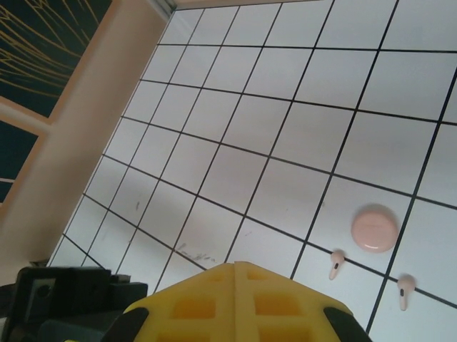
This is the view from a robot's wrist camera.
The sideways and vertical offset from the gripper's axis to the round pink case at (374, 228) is 17 centimeters to the right and 13 centimeters down.
